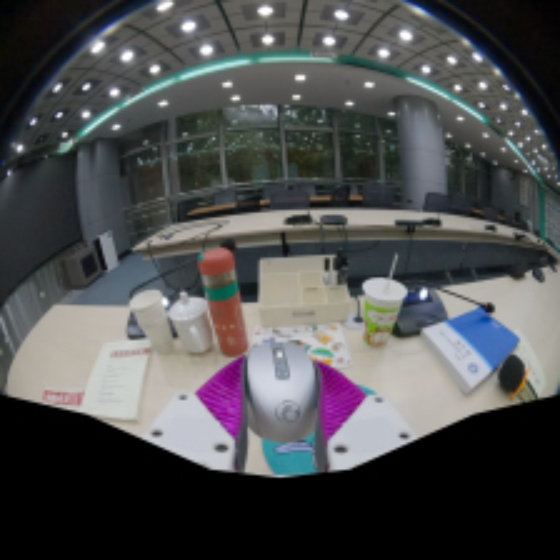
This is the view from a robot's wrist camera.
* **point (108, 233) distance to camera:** 10.4 ft
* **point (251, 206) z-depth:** 8.8 ft
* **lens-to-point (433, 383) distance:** 1.0 ft
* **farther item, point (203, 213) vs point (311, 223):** point (203, 213)
